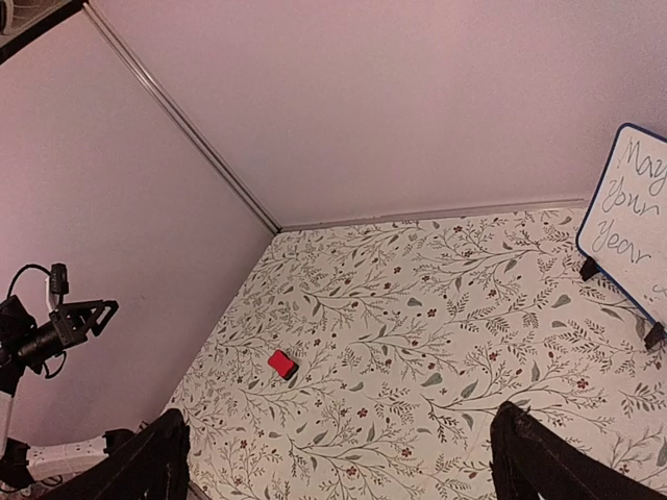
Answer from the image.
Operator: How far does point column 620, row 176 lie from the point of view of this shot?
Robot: Seen from the camera, point column 620, row 176 lies at a depth of 0.379m.
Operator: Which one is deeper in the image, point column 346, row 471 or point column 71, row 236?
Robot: Comparing point column 346, row 471 and point column 71, row 236, the more distant object is point column 71, row 236.
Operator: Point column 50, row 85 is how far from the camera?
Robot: The camera is separated from point column 50, row 85 by 0.636m.
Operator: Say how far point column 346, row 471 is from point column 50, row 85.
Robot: The straight-line distance between point column 346, row 471 and point column 50, row 85 is 1.063m.
